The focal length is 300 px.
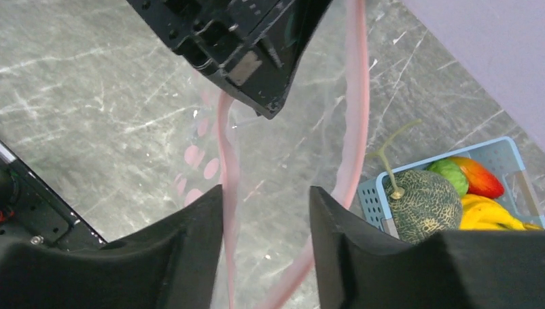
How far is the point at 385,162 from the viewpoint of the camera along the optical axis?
0.426 meters

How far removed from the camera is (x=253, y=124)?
48.6 centimetres

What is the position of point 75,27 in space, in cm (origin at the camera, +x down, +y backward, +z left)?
(-19.3, -45.1, 30.0)

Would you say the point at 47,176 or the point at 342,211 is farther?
the point at 47,176

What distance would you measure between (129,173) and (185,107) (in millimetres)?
128

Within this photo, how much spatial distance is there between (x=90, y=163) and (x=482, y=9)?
2.332ft

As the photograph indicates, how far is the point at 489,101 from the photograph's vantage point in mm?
623

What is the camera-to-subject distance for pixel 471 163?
20.34 inches

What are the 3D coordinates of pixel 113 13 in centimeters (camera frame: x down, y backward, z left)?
(-22.3, -46.9, 25.2)

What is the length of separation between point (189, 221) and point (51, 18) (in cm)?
51.6

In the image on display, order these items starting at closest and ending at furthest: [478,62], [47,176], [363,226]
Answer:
[363,226] → [47,176] → [478,62]

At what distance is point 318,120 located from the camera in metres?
0.515

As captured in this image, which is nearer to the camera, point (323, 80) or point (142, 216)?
point (142, 216)

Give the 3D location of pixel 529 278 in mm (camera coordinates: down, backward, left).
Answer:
(13, -30, -27)

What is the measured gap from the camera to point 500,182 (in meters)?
0.529

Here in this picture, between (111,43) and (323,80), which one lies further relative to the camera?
(323,80)

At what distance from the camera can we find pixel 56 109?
1.383ft

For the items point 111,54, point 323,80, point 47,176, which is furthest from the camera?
point 323,80

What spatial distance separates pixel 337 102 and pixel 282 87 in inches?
15.52

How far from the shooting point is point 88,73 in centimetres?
44.2

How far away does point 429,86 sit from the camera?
1.939 feet

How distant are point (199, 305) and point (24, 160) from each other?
0.432 m

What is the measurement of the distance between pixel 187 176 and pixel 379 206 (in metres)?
0.291
